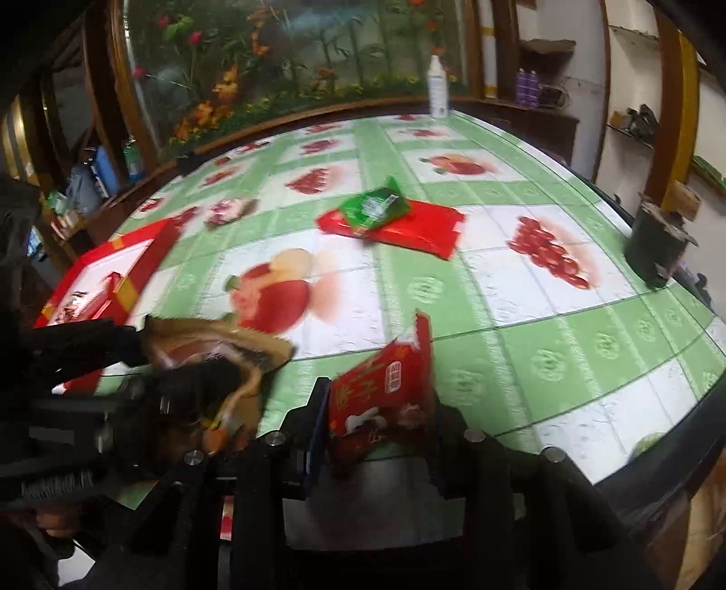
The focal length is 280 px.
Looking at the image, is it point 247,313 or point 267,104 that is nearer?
point 247,313

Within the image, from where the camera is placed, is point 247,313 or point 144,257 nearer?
point 247,313

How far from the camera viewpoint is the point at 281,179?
13.68 inches

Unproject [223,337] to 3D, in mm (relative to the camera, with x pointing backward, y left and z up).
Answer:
(-128, 74, -13)

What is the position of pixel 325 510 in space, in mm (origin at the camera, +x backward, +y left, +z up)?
(-93, 18, -81)

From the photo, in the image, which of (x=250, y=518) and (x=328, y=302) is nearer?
(x=250, y=518)

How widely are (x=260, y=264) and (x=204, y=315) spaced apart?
0.06m

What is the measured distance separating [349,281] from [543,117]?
5.073ft

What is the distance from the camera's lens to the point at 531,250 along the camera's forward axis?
7.30 inches

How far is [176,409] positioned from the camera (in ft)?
0.26

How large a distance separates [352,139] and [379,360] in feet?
1.62

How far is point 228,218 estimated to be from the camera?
10.80 inches

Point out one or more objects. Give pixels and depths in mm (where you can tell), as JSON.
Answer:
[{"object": "green sachet", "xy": [376, 204], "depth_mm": 191}, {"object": "flat red packet", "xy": [422, 232], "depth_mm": 192}, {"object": "open red gift box", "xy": [113, 277]}, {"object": "green-and-white fruit-print cloth", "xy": [566, 345], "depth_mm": 130}, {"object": "white spray bottle", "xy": [437, 93], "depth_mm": 497}]

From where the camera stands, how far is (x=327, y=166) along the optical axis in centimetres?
35.3

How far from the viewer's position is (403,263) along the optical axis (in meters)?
0.19

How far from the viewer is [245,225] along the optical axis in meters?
0.27

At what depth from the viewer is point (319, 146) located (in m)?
0.45

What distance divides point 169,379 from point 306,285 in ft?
0.39
